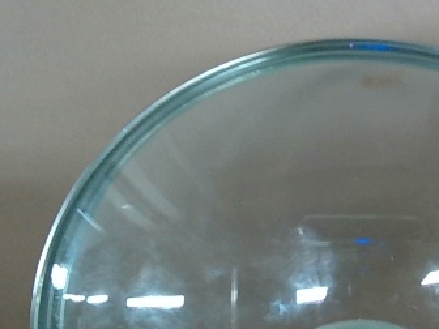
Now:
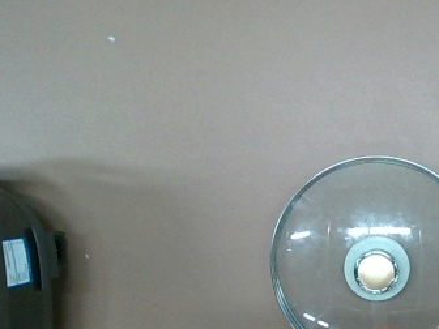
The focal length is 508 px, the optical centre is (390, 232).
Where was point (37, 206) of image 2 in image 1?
out of view
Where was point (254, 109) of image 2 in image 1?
[141, 13]
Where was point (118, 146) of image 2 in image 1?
out of view
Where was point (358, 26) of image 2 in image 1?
out of view
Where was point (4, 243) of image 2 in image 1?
out of view
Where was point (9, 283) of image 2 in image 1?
out of view
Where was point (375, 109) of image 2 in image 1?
out of view
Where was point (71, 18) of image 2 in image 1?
out of view
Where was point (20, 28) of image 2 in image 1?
out of view
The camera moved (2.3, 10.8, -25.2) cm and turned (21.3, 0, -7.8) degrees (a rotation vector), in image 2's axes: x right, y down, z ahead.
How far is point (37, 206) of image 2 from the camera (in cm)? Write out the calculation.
Match in image 1: out of view, so can't triangulate
Estimated depth ≈ 56.9 cm
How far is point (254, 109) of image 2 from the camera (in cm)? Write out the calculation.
Match in image 1: (141, 13)
Lens distortion: small
Without the rotation = (141, 13) rotated by (-21.3, 0, 7.8) degrees = (181, 186)
Disparity in y = 186 - 109 = 77 px
Pixels from centre = 186 - 232 = -46 px
Depth = (focal length × move down - pixels from centre × move ahead) / disparity = (508 × 10.8 - (-46) × (-25.2)) / 77 = (5486.4 - 1159.2) / 77 = 4327.2 / 77 = 56.2 cm
